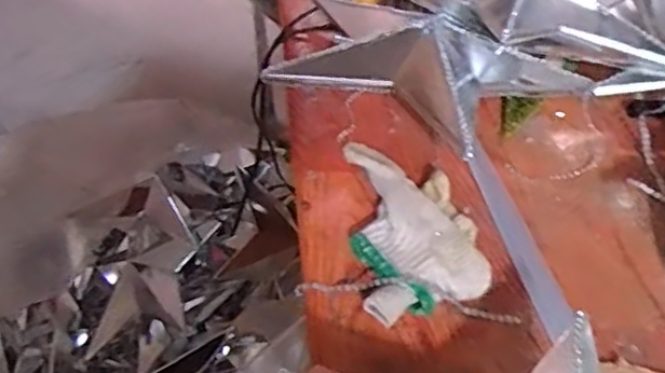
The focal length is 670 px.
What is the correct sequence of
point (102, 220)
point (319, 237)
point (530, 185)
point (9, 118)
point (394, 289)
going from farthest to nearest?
point (9, 118) > point (102, 220) > point (530, 185) > point (319, 237) > point (394, 289)

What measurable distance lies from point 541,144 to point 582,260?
0.382 feet

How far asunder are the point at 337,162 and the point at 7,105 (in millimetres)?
1299

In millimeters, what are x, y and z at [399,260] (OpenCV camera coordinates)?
(44, 48, 432)

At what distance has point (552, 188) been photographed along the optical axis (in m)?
0.515

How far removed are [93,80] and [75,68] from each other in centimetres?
5.2

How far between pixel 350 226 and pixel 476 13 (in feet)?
0.662

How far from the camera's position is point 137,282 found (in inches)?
35.85

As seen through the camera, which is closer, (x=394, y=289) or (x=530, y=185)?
(x=394, y=289)

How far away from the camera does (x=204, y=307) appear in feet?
3.297

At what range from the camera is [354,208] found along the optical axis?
1.602 feet

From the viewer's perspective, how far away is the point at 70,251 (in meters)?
0.836

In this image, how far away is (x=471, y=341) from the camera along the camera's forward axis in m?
0.425

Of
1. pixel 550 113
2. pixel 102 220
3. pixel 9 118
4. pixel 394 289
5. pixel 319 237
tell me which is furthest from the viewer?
pixel 9 118

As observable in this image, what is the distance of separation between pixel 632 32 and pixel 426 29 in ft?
0.581

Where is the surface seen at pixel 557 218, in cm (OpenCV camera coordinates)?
(16.8, 2.4, 49.7)

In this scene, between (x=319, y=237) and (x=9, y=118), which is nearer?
(x=319, y=237)

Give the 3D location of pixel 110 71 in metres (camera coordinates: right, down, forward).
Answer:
(-0.548, -0.284, 1.649)

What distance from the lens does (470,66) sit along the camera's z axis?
0.558 meters

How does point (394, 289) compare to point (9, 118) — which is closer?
point (394, 289)

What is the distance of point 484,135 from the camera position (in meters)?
0.546

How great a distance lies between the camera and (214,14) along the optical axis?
1.876 metres

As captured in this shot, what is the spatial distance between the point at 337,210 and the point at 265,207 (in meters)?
0.538
